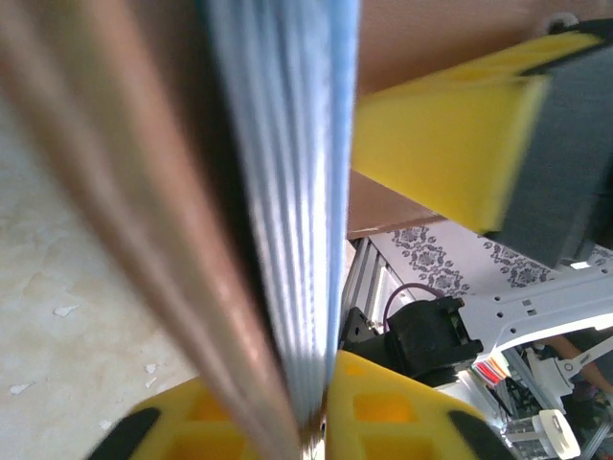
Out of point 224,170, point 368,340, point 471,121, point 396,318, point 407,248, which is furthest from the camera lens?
point 407,248

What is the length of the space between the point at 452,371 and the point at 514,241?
33.7 centimetres

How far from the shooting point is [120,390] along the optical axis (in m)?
0.251

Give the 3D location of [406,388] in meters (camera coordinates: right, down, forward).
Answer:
(0.020, 0.030, 0.072)

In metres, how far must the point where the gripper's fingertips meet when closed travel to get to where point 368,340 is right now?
0.378

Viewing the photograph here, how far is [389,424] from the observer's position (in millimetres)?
60

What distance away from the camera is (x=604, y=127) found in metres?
0.082

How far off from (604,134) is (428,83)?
0.134ft

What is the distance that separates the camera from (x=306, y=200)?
0.054 metres

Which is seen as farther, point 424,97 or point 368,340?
point 368,340

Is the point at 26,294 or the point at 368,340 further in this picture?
the point at 368,340

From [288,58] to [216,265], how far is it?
2.7 centimetres

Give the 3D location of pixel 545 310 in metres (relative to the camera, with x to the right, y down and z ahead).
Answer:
(0.243, 0.077, 0.370)

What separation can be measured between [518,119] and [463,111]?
0.011 meters

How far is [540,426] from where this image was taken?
0.710 meters

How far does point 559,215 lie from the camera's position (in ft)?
0.294

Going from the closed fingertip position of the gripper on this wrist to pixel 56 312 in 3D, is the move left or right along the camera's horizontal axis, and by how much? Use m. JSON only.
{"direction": "left", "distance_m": 0.160}

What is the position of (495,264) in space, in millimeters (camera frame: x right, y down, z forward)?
(359, 58, 689)

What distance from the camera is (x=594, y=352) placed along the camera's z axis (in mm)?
1044

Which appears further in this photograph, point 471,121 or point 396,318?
point 396,318

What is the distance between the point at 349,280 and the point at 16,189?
439 mm

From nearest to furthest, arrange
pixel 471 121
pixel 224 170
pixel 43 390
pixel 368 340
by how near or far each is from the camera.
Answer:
pixel 224 170, pixel 471 121, pixel 43 390, pixel 368 340

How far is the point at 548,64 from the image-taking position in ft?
0.247

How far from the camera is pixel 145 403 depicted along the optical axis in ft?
0.218

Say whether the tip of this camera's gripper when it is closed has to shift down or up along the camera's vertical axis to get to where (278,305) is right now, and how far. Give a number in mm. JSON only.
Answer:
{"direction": "up", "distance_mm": 23}

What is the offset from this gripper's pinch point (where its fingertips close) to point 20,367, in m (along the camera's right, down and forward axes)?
(-0.163, 0.043, 0.122)
